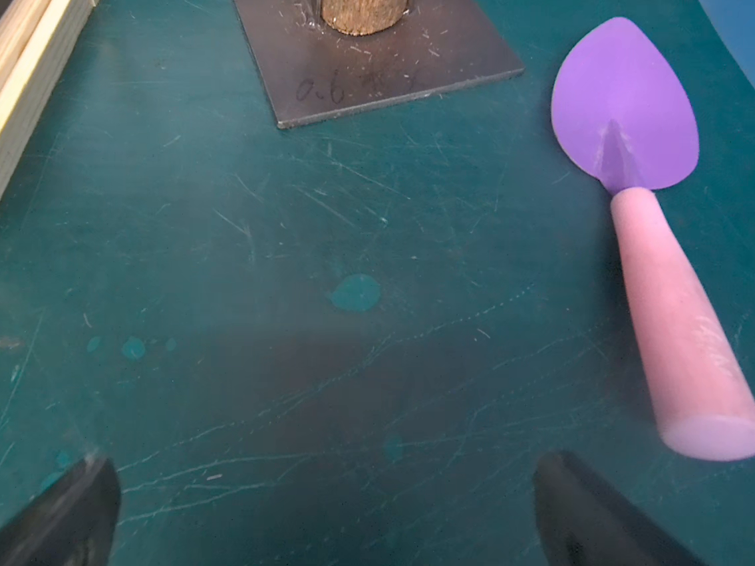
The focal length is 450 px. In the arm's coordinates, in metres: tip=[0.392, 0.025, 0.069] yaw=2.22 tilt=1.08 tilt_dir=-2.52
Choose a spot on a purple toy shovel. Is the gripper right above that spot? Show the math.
Purple toy shovel: at (646, 251)
Spot straight below the gripper: (308, 516)
Error right in the picture ≈ 0.132 m
Error up in the picture ≈ 0.085 m
Picture right, in the arm's axes = (cos(yaw), sin(yaw)) = (cos(2.22), sin(2.22)) = (-0.605, 0.797)
Picture up, in the arm's axes = (-sin(yaw), cos(yaw)) = (-0.797, -0.605)
Move = error right · picture right + error up · picture up = 0.132 · (-0.605, 0.797) + 0.085 · (-0.797, -0.605) = (-0.148, 0.054) m
Target = tip + move = (0.392, 0.025) + (-0.148, 0.054) = (0.244, 0.079) m
Distance to move = √((-0.148)² + 0.054²) = 0.158 m
Lined up (within 0.02 m)? 0.158 ≥ 0.02, so no
